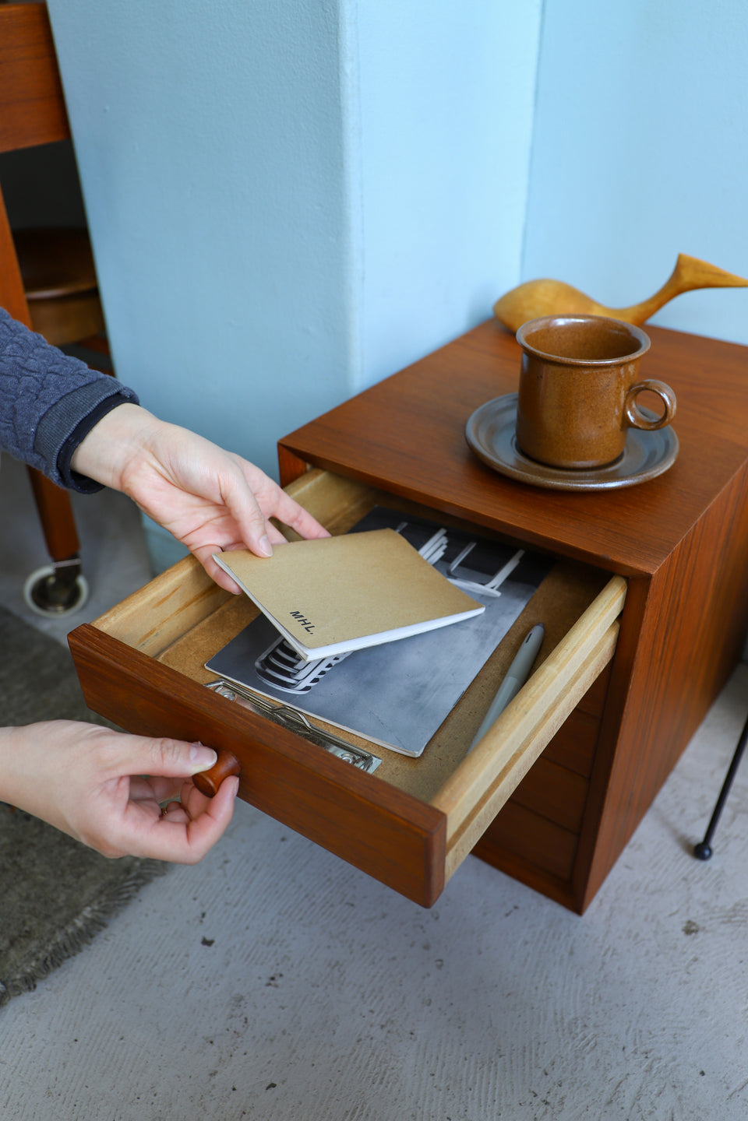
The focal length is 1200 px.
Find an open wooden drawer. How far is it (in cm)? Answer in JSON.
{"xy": [312, 779], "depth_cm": 66.2}
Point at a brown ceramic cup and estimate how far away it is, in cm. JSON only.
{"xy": [582, 389], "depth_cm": 82.7}
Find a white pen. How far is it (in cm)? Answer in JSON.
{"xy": [513, 678], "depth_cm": 77.1}
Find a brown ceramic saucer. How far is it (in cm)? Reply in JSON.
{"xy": [538, 474], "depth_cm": 86.6}
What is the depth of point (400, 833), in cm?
63.6
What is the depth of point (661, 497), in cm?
85.6
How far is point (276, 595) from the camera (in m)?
0.80
